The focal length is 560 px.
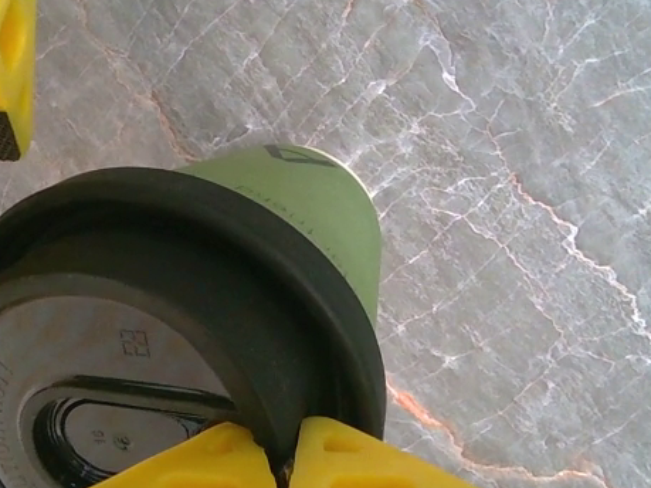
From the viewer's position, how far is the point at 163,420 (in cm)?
9.4

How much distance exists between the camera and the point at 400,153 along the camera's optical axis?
0.19 metres

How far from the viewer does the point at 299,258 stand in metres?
0.09

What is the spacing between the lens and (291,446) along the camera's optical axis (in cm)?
8.1

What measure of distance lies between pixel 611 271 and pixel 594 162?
0.04 meters

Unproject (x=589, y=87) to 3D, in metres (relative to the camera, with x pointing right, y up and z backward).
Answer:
(0.077, 0.046, -0.168)

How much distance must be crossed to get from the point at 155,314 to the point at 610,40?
0.495 ft

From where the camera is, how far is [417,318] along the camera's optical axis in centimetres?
20.5

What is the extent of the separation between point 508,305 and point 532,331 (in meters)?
0.01

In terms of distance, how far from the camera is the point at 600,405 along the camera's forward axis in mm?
203

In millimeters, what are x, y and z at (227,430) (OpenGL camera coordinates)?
(-15, -28, -83)

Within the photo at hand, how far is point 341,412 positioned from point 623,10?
0.14 m

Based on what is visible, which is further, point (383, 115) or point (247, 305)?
point (383, 115)

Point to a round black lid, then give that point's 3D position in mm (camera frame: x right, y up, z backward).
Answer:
(186, 307), at (-19, -9, -75)

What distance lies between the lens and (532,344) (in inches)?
7.87

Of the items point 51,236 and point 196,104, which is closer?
point 51,236

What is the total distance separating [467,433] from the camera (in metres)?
0.22
